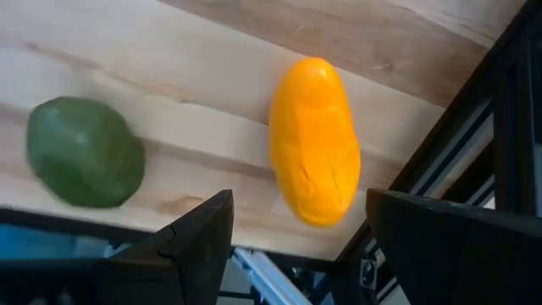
To grab the green avocado, should the gripper move toward the left or right side of the image?
a. left
b. right
Answer: a. left
If a person looks straight into the lens, is the green avocado on their right side relative to the orange mango?
a. yes
b. no
Answer: a. yes
